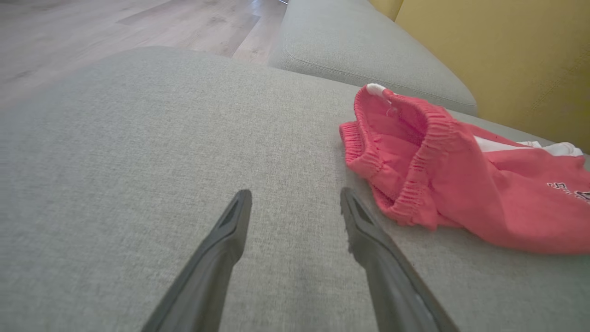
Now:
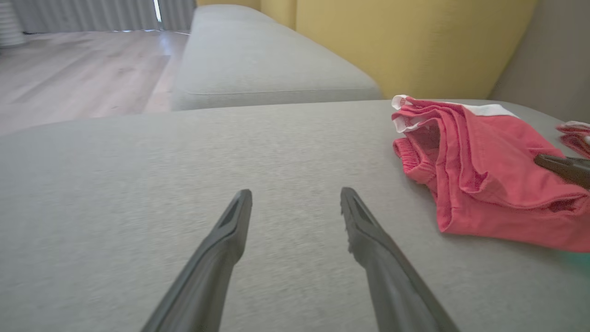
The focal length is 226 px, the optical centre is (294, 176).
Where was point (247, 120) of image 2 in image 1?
hidden
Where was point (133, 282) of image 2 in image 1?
[280, 209]
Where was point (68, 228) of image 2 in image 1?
[219, 145]
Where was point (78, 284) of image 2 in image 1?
[233, 195]
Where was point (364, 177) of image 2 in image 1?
hidden
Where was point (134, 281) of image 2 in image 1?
[281, 208]
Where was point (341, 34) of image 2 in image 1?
[449, 40]
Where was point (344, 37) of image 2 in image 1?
[452, 44]
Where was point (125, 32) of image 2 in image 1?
out of view
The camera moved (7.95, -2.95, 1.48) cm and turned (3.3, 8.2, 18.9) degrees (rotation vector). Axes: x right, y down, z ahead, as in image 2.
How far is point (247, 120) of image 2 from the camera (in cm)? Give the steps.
Same point in image 1: hidden, so can't triangulate
Depth by eye: about 31.1 cm
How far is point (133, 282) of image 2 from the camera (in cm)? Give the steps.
Same point in image 1: (280, 209)
Lens distortion: small
Without the rotation = (280, 209) rotated by (-3.3, -8.2, -18.9) degrees = (261, 231)
Disparity in x = 261 - 133 = 128 px
Pixels from centre = 261 - 294 = -33 px
Depth = (focal length * move right - pixels from centre * move ahead) / disparity = (226 * 7.95 - (-33) * 1.48) / 128 = (1796.7 - (-48.84)) / 128 = 1845.54 / 128 = 14.4 cm
